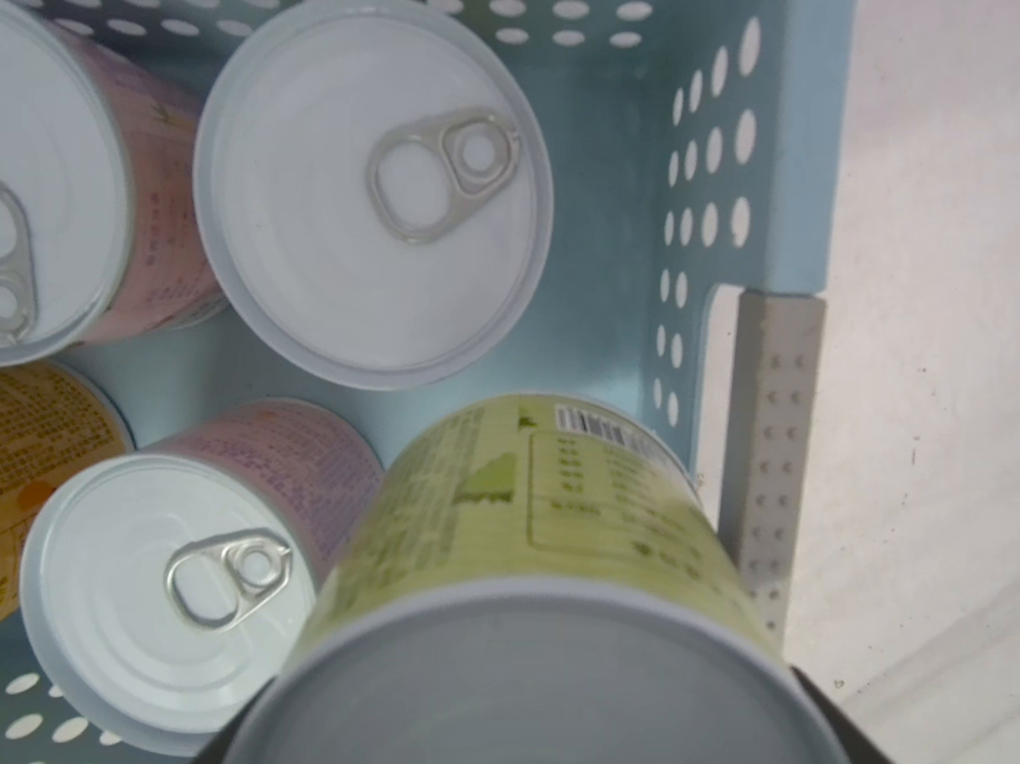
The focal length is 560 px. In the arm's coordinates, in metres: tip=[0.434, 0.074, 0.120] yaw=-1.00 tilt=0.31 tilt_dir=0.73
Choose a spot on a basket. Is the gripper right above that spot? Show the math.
Basket: at (663, 9)
Spot straight below the gripper: (531, 702)
Gap right in the picture ≈ 0.026 m
Gap up in the picture ≈ 0.124 m
Picture right, in the arm's axes = (cos(yaw), sin(yaw)) = (cos(-1.00), sin(-1.00)) = (0.540, -0.841)
Picture up, in the arm's axes = (-sin(yaw), cos(yaw)) = (0.841, 0.540)
Move = gap right × picture right + gap up × picture up = 0.026 × (0.540, -0.841) + 0.124 × (0.841, 0.540) = (0.118, 0.045) m
Goal = tip + move = (0.434, 0.074) + (0.118, 0.045) = (0.552, 0.119) m
Distance to move = √(0.118² + 0.045²) = 0.126 m
Lined up (within 0.02 m)? 0.126 ≥ 0.02, so no
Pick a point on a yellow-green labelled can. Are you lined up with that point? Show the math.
Yellow-green labelled can: at (534, 487)
Spot straight below the gripper: (531, 702)
Gap right in the picture ≈ 0.000 m
Gap up in the picture ≈ 0.039 m
Picture right, in the arm's axes = (cos(yaw), sin(yaw)) = (cos(-1.00), sin(-1.00)) = (0.540, -0.841)
Picture up, in the arm's axes = (-sin(yaw), cos(yaw)) = (0.841, 0.540)
Move = gap right × picture right + gap up × picture up = 0.000 × (0.540, -0.841) + 0.039 × (0.841, 0.540) = (0.033, 0.021) m
Goal = tip + move = (0.434, 0.074) + (0.033, 0.021) = (0.467, 0.095) m
Distance to move = √(0.033² + 0.021²) = 0.039 m
Lined up (within 0.02 m)? 0.039 ≥ 0.02, so no
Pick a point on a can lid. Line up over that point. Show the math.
Can lid: at (373, 156)
Spot straight below the gripper: (531, 702)
Gap right in the picture ≈ -0.037 m
Gap up in the picture ≈ 0.089 m
Picture right, in the arm's axes = (cos(yaw), sin(yaw)) = (cos(-1.00), sin(-1.00)) = (0.540, -0.841)
Picture up, in the arm's axes = (-sin(yaw), cos(yaw)) = (0.841, 0.540)
Move = gap right × picture right + gap up × picture up = -0.037 × (0.540, -0.841) + 0.089 × (0.841, 0.540) = (0.055, 0.079) m
Goal = tip + move = (0.434, 0.074) + (0.055, 0.079) = (0.489, 0.153) m
Distance to move = √(0.055² + 0.079²) = 0.096 m
Lined up before moving (within 0.02 m)? 0.096 ≥ 0.02, so no
